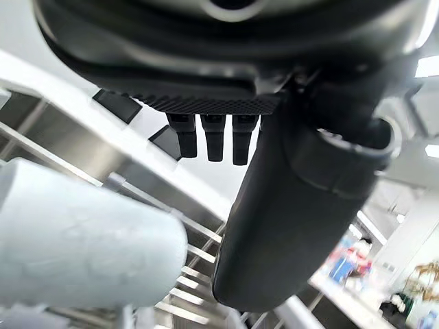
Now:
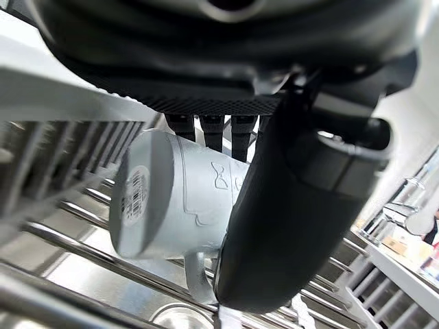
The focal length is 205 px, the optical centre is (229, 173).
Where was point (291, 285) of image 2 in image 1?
on the gripper
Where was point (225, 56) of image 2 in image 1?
on the gripper
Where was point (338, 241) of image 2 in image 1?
on the gripper
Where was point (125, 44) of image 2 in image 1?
on the gripper
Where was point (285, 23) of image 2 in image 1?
on the gripper
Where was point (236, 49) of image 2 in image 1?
on the gripper
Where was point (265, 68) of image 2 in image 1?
on the gripper
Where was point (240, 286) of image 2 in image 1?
on the gripper
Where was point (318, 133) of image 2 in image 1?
on the gripper
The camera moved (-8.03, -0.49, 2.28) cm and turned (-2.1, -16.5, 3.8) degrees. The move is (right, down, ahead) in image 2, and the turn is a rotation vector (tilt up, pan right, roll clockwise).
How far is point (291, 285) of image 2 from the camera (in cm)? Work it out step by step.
In image 1: it moves with the camera, so can't triangulate
Depth ≈ 6.5 cm
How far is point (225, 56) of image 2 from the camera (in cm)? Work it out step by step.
In image 1: it moves with the camera, so can't triangulate
Depth ≈ 4.7 cm
